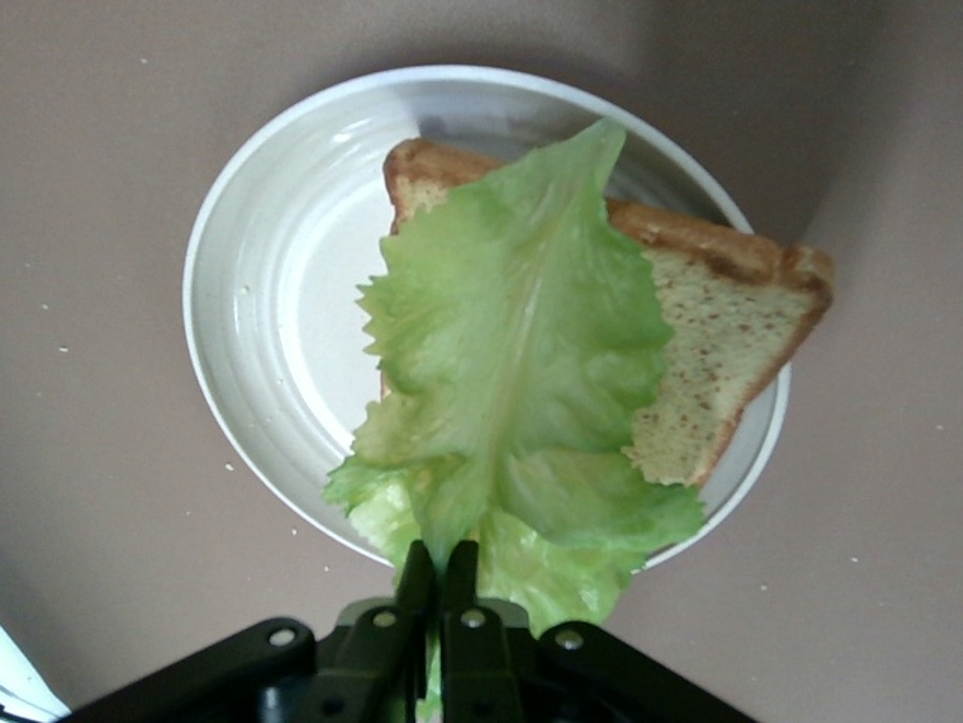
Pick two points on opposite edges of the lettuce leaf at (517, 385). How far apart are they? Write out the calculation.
Real size ≈ 7.3 cm
Edges: (368, 411), (663, 360)
Size in pixels = √((663 - 368)² + (411 - 360)²) = 299 px
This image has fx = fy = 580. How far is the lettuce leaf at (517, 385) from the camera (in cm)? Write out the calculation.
Distance from the camera = focal length × real size / size in pixels = 580 × 7.3 / 299 = 14.2 cm
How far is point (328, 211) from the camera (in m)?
0.186
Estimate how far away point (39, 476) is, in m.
0.320
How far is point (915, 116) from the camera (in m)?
0.151
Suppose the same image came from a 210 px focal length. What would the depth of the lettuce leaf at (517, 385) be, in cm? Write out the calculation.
Distance from the camera = focal length × real size / size in pixels = 210 × 7.3 / 299 = 5.1 cm
